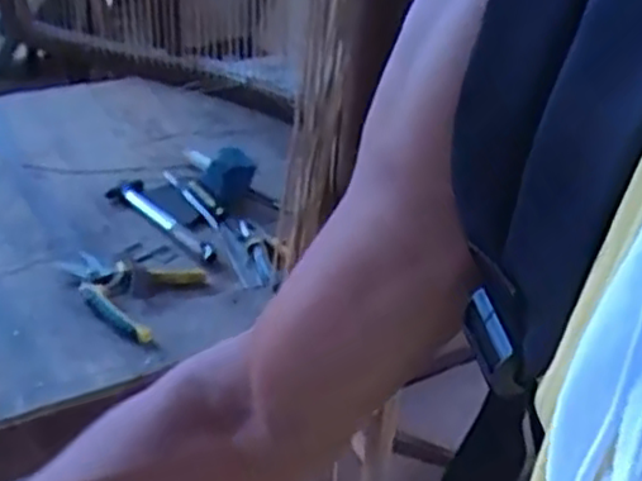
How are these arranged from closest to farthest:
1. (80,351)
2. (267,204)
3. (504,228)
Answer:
(504,228) < (80,351) < (267,204)

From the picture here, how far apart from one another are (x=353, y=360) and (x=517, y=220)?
0.12 meters

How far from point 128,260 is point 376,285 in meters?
0.71

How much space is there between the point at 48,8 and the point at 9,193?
1.13 metres

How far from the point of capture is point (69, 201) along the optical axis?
1095 mm

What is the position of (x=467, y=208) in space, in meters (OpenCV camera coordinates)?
(0.045, -0.010, 0.250)

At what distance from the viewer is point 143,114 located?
1.28 meters

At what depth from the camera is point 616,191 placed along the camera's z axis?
7.90 inches

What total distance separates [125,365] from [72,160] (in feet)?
1.45

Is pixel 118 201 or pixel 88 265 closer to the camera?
pixel 88 265

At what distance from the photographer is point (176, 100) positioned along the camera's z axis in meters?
1.31

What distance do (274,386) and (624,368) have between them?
0.21m

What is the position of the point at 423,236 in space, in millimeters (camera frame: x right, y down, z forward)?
(34, -1, 274)

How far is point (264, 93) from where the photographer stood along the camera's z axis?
4.357ft

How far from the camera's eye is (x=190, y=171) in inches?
44.45

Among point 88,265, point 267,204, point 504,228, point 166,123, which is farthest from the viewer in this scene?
point 166,123

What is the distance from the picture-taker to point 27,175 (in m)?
1.13

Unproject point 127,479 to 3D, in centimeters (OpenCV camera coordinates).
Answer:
(-9.9, 12.1, 41.1)

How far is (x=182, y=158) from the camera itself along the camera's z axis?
1181 millimetres

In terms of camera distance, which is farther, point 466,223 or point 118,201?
point 118,201

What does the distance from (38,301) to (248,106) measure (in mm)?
525

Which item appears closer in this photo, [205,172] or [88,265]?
[88,265]

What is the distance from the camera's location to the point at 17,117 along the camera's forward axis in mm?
1220
